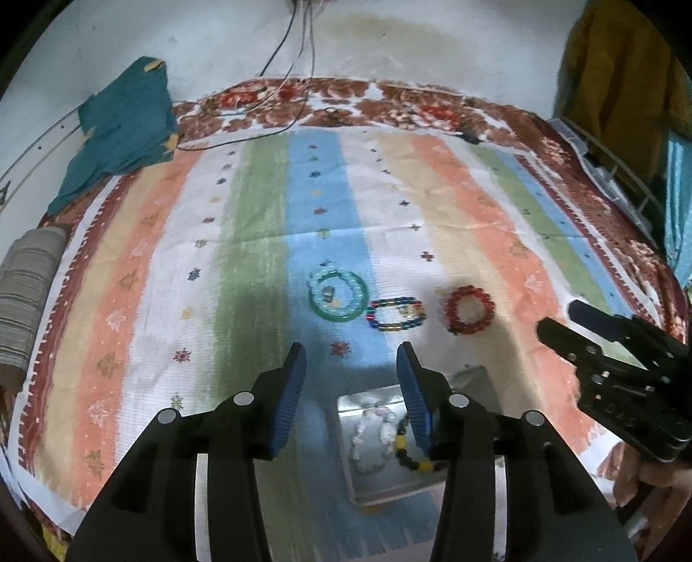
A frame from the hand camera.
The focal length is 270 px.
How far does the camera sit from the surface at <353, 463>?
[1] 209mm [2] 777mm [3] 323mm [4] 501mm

[1] 209mm

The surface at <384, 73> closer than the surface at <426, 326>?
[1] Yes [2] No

[2] No

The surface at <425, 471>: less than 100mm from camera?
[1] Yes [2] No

[2] No

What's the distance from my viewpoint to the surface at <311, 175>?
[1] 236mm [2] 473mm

[2] 473mm

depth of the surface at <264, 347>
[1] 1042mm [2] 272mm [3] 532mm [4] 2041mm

[2] 272mm

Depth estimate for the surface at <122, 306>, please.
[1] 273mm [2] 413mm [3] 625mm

[1] 273mm

